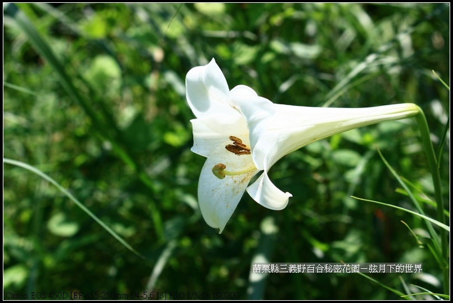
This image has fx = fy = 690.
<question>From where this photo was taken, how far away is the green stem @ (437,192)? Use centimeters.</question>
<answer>Around 42.8 cm.</answer>
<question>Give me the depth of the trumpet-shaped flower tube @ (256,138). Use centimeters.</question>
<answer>Around 39.4 cm.</answer>
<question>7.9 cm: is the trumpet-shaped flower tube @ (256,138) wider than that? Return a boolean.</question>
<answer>True</answer>
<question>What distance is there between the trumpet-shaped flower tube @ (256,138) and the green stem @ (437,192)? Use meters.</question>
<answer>Around 0.124 m.</answer>
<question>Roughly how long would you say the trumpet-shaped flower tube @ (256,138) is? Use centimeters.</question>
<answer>Around 14.0 cm.</answer>
